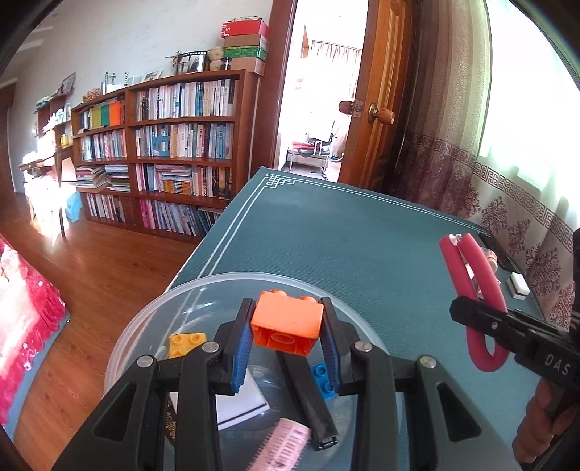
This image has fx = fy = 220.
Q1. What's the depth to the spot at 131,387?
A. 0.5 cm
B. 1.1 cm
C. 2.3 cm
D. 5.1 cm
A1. D

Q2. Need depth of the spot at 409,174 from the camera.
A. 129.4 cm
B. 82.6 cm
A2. B

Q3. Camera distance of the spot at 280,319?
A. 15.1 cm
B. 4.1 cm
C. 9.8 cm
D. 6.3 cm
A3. C

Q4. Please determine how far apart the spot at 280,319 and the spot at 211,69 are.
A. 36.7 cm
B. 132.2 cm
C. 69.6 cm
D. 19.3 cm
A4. B

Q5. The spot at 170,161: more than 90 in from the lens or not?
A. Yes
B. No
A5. B

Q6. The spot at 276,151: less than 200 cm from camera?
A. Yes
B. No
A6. A

